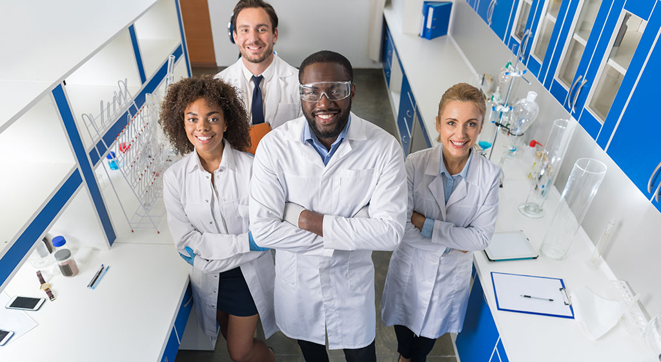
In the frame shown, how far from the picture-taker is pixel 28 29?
214 cm

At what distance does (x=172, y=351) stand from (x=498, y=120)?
2417 millimetres

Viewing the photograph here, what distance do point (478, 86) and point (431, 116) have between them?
2.32ft

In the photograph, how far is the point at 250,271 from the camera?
2010mm

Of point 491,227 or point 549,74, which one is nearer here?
point 491,227

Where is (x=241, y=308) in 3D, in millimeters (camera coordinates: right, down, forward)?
(-426, 612, 2086)

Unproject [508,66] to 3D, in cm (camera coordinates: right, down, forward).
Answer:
(111, -71, 270)

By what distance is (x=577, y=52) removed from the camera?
7.38ft

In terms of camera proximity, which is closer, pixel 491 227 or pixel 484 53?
pixel 491 227

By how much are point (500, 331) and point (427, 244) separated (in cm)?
44

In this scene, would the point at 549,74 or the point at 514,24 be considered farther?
the point at 514,24

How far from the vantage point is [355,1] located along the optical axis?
19.2 feet

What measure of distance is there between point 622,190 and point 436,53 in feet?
9.05

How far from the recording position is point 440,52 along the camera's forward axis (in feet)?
14.4

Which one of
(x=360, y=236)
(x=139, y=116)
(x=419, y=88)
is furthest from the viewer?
(x=419, y=88)

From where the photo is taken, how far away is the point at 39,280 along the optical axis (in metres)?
1.96

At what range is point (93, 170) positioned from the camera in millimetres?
2021

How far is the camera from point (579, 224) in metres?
2.02

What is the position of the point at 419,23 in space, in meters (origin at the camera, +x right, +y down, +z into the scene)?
(0.97, -1.71, 4.72)

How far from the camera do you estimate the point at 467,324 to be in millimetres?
2234

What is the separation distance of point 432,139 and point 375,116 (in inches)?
94.7

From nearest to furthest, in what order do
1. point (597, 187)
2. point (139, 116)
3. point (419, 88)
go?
point (597, 187), point (139, 116), point (419, 88)

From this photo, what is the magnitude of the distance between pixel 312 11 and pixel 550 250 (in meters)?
4.84
